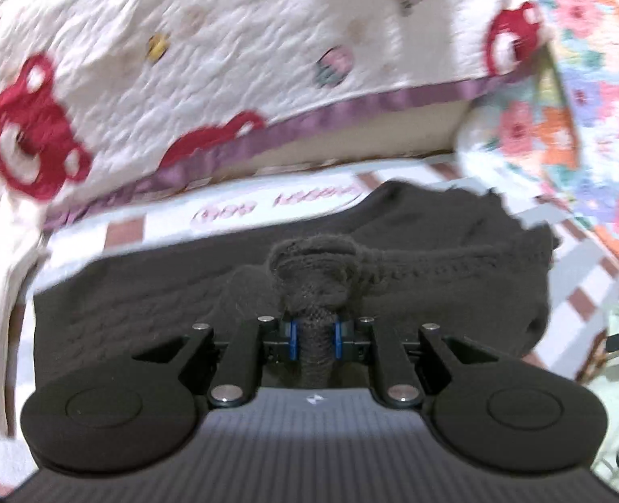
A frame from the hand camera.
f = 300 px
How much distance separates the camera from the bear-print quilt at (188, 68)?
0.357 m
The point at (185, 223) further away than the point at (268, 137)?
No
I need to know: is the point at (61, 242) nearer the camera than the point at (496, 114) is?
Yes
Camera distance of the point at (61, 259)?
0.336 m
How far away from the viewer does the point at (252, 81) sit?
0.411 m
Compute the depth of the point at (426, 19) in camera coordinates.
0.419 m
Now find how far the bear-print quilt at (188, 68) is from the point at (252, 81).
0.103 m
